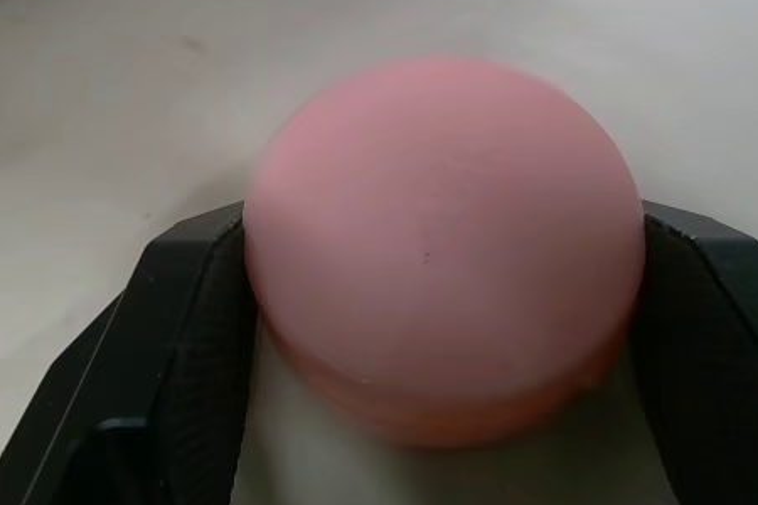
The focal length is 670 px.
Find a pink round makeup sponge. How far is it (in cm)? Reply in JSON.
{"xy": [445, 236], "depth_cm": 7.6}
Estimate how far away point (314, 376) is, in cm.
7.4
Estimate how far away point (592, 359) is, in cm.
7.1
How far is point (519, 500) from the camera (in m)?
0.08
